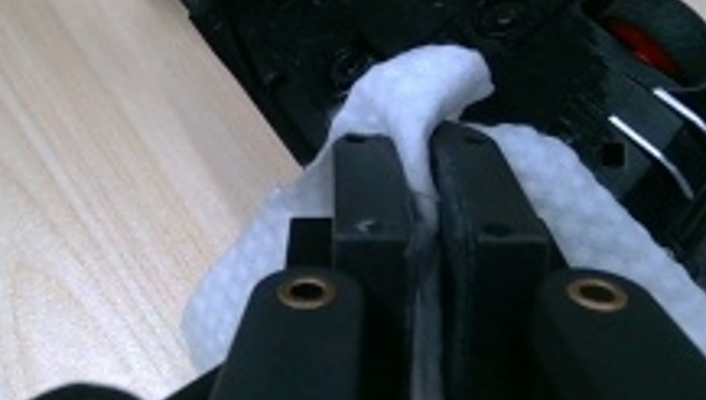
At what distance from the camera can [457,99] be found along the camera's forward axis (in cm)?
9.8

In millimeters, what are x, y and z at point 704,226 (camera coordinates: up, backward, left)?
(-4, -104, -51)

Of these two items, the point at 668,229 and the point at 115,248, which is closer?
the point at 668,229

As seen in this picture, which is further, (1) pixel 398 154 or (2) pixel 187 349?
(2) pixel 187 349

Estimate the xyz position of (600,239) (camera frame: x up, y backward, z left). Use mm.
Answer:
(-5, -89, -31)

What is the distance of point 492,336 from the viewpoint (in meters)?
0.074

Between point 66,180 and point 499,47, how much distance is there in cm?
10.9

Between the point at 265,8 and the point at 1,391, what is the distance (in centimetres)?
9.6

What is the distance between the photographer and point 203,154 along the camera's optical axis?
167 mm

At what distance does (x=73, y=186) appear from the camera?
166 mm

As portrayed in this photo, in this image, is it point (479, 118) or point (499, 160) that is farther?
point (479, 118)

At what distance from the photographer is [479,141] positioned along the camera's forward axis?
92mm

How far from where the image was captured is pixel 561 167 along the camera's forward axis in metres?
0.093

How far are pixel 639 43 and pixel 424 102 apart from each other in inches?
1.37

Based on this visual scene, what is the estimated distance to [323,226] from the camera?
3.41 inches

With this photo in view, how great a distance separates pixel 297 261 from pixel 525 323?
0.085ft

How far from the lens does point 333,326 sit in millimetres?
64
